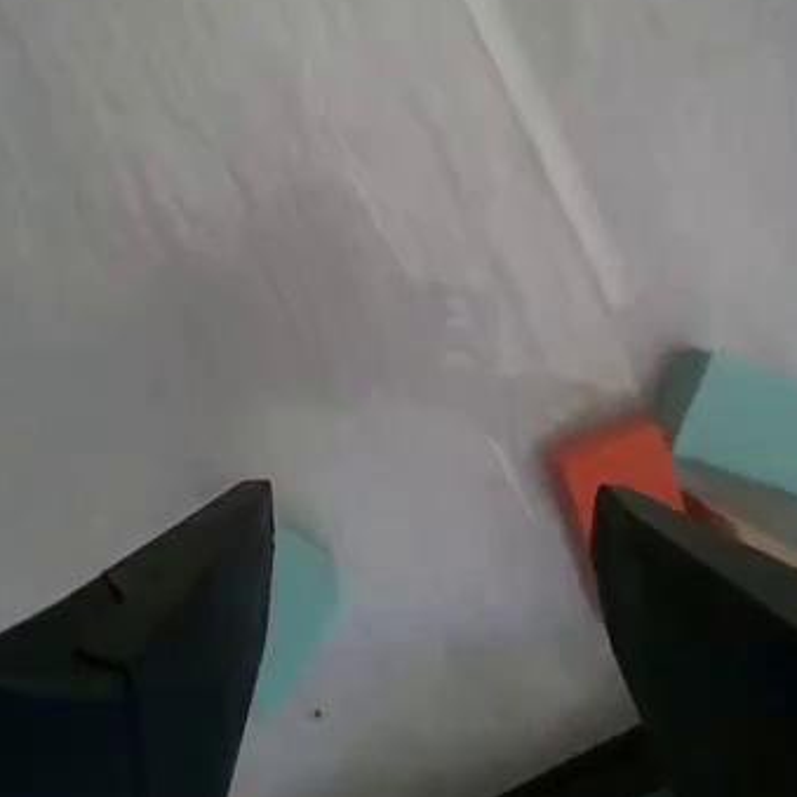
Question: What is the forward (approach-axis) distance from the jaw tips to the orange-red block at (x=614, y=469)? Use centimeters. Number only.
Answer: 9

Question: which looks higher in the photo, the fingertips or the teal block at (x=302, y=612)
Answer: The fingertips.

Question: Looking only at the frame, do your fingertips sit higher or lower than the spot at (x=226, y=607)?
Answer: Higher.

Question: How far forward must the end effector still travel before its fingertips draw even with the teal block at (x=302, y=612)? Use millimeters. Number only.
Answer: 91

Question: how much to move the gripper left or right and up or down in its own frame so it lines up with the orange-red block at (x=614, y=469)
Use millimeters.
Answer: 58 right and 41 down

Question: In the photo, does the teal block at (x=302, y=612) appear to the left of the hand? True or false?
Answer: True.

